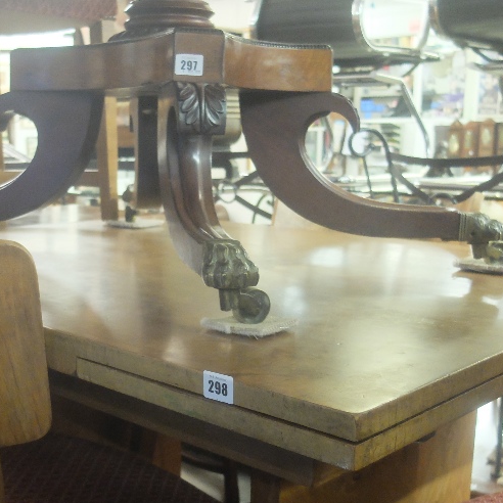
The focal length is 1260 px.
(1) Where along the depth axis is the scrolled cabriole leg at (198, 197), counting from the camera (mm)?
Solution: About 1594 mm.
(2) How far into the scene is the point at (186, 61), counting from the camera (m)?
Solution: It's 1.558 m away.
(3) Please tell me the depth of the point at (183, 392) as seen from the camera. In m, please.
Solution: I'd estimate 1.244 m.
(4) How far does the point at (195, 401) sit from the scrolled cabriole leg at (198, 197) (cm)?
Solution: They're about 43.1 cm apart.
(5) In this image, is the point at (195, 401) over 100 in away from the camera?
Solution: nope
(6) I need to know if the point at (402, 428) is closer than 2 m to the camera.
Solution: yep
